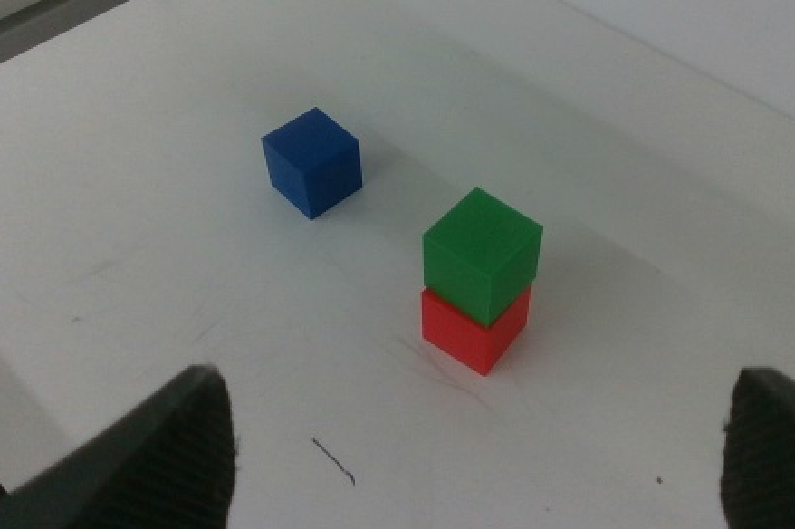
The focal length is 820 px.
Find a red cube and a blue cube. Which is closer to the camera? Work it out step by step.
Red cube: at (473, 341), depth ≈ 49.7 cm
Blue cube: at (308, 147), depth ≈ 58.1 cm
Depths: 49.7 < 58.1
Closer: red cube
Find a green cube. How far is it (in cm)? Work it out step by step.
Pixel: (482, 241)
Edges: (447, 301), (513, 208)
Size in pixels = √((513 - 447)² + (301 - 208)²) = 114 px
Real size ≈ 6.7 cm
Distance = focal length × real size / size in pixels = 820 × 6.7 / 114 = 48.2 cm
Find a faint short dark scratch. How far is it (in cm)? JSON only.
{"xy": [314, 437], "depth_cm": 49.5}
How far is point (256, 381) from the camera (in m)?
0.520
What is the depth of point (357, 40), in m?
0.726
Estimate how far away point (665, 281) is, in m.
0.569
